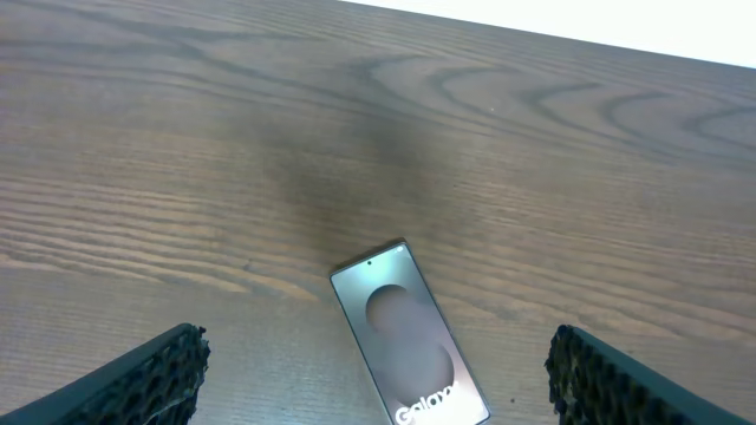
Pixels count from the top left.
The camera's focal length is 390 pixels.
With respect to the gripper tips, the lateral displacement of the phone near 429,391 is 4.0 cm to the right.
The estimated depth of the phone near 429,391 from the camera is 31.4 cm.
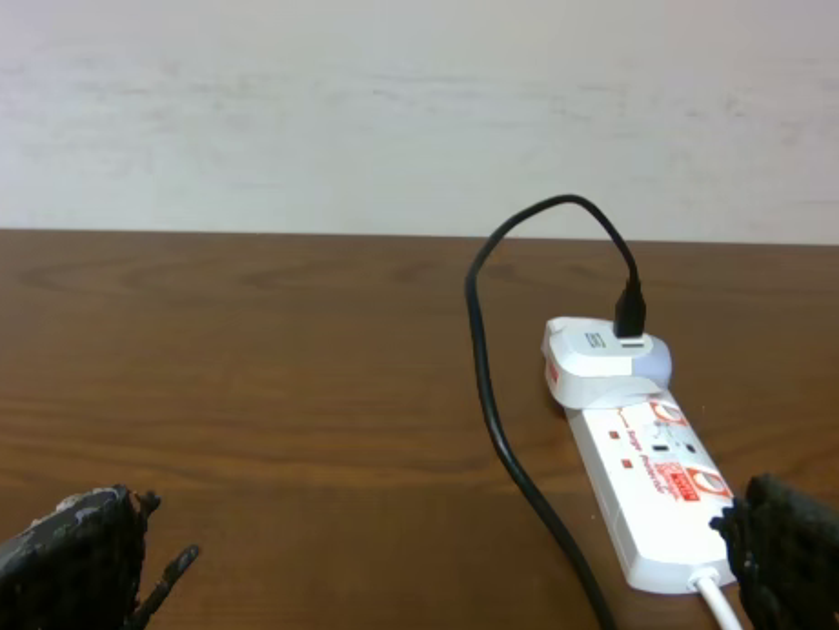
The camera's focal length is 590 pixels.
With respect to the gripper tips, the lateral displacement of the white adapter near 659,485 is 11.4 cm to the right.
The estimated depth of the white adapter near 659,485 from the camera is 28.8 cm.
